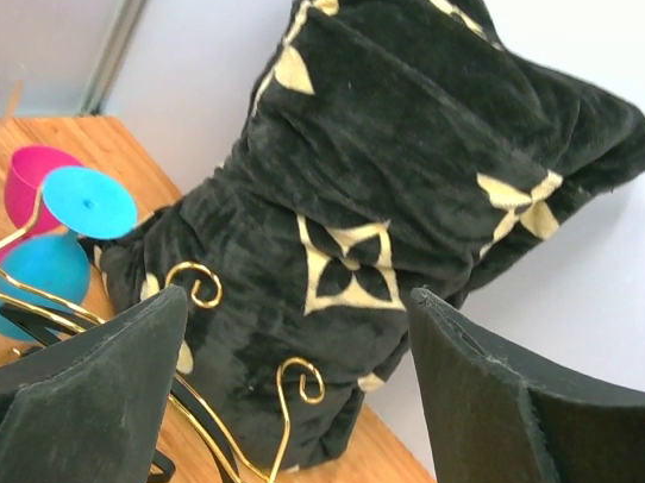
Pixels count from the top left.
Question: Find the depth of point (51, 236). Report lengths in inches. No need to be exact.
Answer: The camera is 16 in from point (51, 236).

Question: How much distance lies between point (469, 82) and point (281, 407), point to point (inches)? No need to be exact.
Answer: Best guess: 16 in.

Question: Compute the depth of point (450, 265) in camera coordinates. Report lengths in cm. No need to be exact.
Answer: 48 cm or so.

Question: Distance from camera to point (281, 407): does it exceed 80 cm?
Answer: No

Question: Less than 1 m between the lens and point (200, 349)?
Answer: Yes

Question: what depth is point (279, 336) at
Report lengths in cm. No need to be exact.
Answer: The depth is 50 cm.

